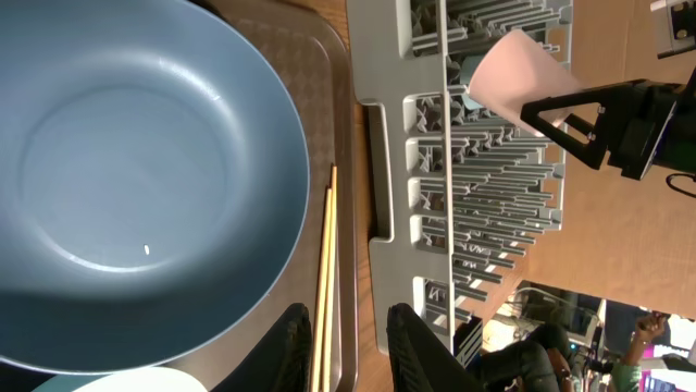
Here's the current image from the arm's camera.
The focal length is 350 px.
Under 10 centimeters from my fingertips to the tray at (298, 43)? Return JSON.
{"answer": false}
